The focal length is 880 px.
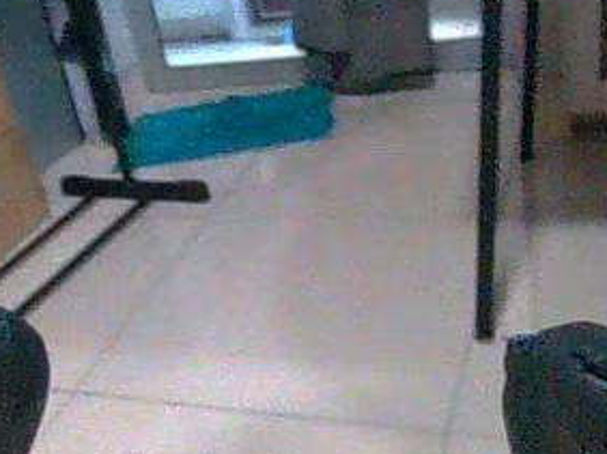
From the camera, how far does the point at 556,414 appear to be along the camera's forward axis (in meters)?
0.09

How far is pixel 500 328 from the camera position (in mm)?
1275

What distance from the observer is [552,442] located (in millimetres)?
90

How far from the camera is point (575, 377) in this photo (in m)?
0.09

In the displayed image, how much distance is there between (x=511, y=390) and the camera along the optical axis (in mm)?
103

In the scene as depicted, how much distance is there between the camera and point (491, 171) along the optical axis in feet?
3.62

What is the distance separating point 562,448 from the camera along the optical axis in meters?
0.09

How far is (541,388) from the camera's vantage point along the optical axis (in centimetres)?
9.4
